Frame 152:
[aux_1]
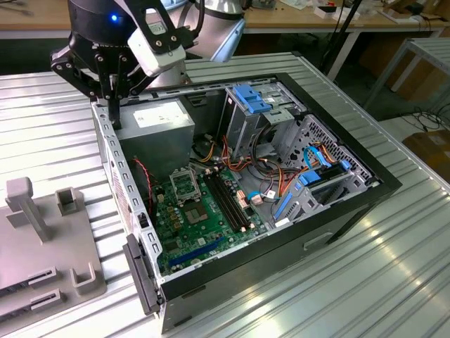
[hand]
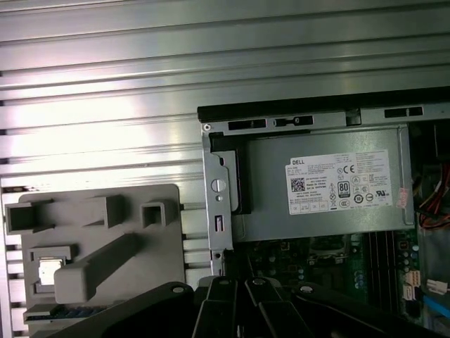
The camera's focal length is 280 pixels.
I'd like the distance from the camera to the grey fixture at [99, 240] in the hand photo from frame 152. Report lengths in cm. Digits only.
36.9

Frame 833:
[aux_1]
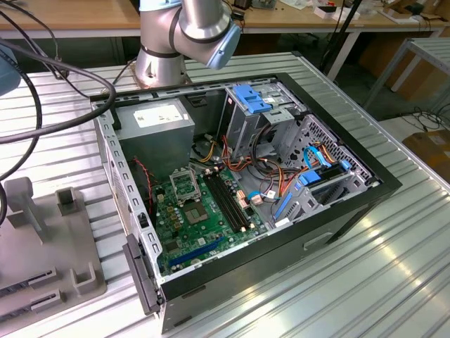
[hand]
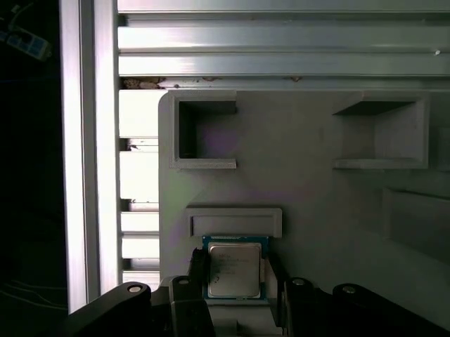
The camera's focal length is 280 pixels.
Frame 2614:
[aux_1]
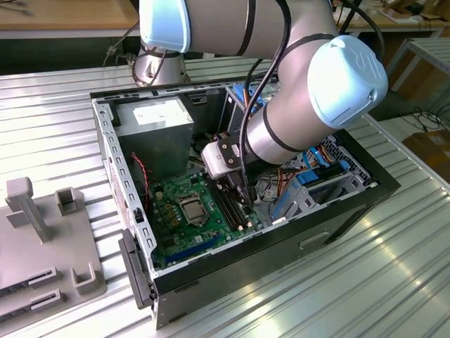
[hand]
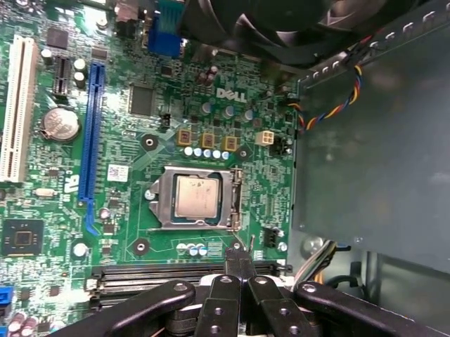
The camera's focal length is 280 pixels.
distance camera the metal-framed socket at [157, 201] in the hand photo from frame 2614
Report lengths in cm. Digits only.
20.3

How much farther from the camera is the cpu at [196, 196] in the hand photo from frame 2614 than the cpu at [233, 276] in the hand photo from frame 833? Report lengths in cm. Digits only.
5.2

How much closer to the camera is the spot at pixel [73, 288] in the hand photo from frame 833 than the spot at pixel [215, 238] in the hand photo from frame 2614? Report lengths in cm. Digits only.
3.7

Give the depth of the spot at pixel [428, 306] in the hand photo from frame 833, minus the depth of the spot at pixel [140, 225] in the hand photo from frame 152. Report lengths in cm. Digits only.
-19.1

